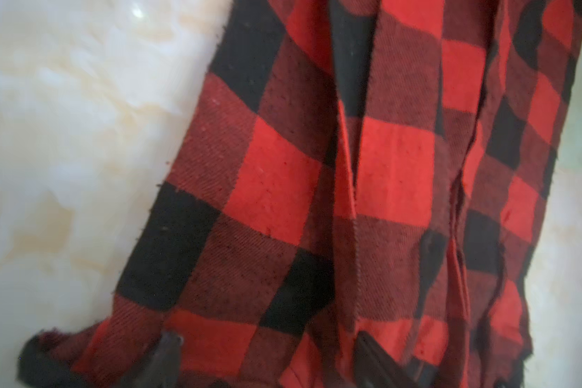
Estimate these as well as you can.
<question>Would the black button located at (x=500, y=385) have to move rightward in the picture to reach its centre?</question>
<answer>no</answer>
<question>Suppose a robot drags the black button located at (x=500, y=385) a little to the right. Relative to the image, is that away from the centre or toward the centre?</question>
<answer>away from the centre</answer>
